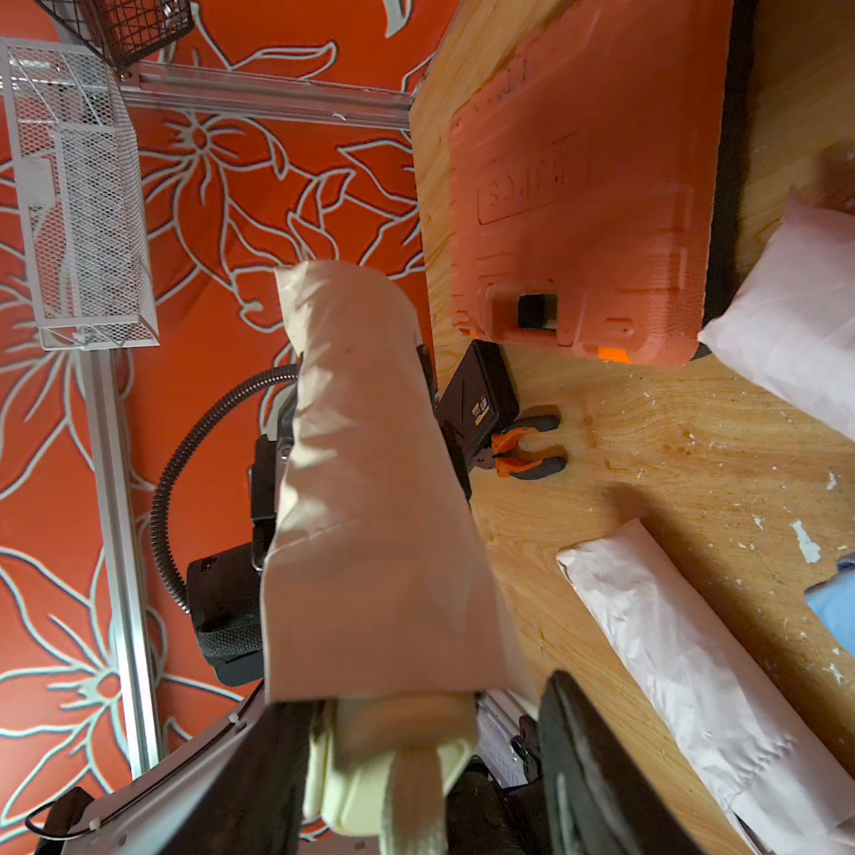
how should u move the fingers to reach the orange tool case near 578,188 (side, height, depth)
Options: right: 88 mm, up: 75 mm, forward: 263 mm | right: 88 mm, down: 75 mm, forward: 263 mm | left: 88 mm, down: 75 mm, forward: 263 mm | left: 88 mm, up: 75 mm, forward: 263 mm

right: 88 mm, up: 75 mm, forward: 263 mm

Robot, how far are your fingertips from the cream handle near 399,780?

16 mm

